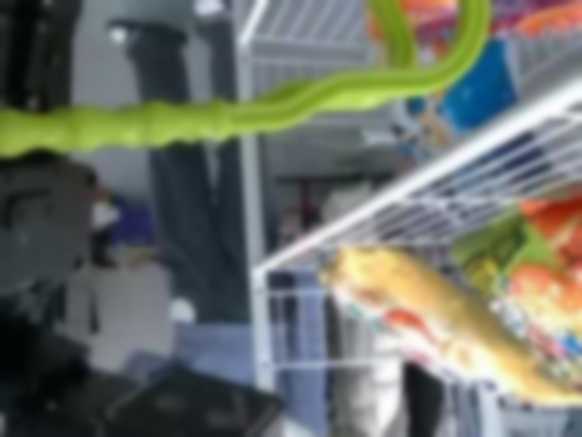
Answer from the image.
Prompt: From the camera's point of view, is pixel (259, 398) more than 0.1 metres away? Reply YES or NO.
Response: YES

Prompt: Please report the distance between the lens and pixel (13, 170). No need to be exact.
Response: 0.22 metres

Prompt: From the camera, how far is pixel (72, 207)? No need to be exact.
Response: 0.25 metres

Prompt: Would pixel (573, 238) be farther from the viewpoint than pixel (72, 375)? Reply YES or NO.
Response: YES

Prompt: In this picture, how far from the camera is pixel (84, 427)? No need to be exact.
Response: 0.20 metres

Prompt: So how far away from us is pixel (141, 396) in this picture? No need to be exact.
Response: 0.21 metres

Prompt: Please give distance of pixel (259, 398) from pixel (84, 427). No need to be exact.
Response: 0.05 metres

